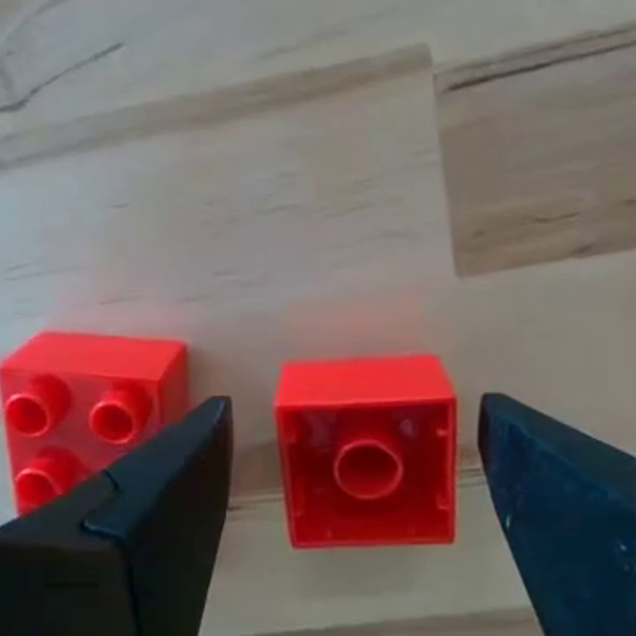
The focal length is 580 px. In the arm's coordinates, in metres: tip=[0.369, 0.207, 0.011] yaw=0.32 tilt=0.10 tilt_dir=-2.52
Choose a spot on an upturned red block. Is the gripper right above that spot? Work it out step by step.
Upturned red block: pixel (363, 447)
Going straight down, the gripper lands at: (363, 417)
Gap right in the picture ~ 0.000 m
Gap up in the picture ~ -0.003 m
Picture right, in the arm's axes = (cos(yaw), sin(yaw)) = (cos(0.32), sin(0.32)) = (0.949, 0.315)
Picture up, in the arm's axes = (-sin(yaw), cos(yaw)) = (-0.315, 0.949)
Move = gap right * picture right + gap up * picture up = 0.000 * (0.949, 0.315) + (-0.003) * (-0.315, 0.949) = (0.001, -0.003) m
New position = tip + move = (0.369, 0.207) + (0.001, -0.003) = (0.370, 0.204) m
Length of the move = sqrt(0.001**2 + (-0.003)**2) = 0.003 m
Lined up (within 0.02 m)? 0.003 < 0.02, so yes
